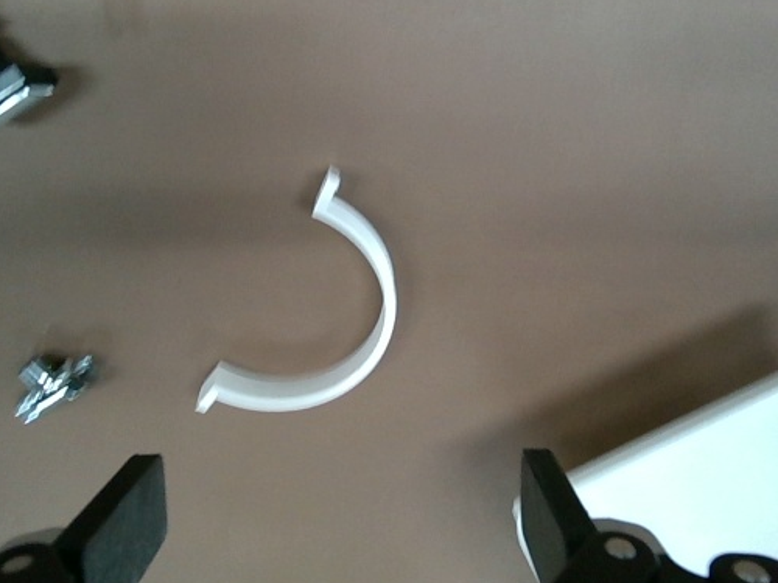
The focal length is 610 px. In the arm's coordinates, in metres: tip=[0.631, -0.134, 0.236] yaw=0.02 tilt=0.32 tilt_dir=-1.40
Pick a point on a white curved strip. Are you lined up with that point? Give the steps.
White curved strip: at (381, 328)
Where the gripper would land: (347, 186)
Error right in the image ≈ 0.019 m
Error up in the image ≈ -0.099 m
Image right, in the arm's axes = (cos(yaw), sin(yaw)) = (cos(0.02), sin(0.02)) = (1.000, 0.020)
Image up, in the arm's axes = (-sin(yaw), cos(yaw)) = (-0.020, 1.000)
Move = error right · image right + error up · image up = 0.019 · (1.000, 0.020) + (-0.099) · (-0.020, 1.000) = (0.021, -0.099) m
New position = tip + move = (0.631, -0.134) + (0.021, -0.099) = (0.652, -0.233) m
Length of the move = √(0.021² + (-0.099)²) = 0.101 m
Lined up (within 0.02 m)? 0.101 ≥ 0.02, so no
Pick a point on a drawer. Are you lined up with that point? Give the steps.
Drawer: at (755, 465)
Where the gripper would land: (347, 186)
Error right in the image ≈ 0.276 m
Error up in the image ≈ -0.196 m
Image right, in the arm's axes = (cos(yaw), sin(yaw)) = (cos(0.02), sin(0.02)) = (1.000, 0.020)
Image up, in the arm's axes = (-sin(yaw), cos(yaw)) = (-0.020, 1.000)
Move = error right · image right + error up · image up = 0.276 · (1.000, 0.020) + (-0.196) · (-0.020, 1.000) = (0.280, -0.190) m
New position = tip + move = (0.631, -0.134) + (0.280, -0.190) = (0.911, -0.324) m
Length of the move = √(0.280² + (-0.190)²) = 0.338 m
Lined up (within 0.02 m)? 0.338 ≥ 0.02, so no
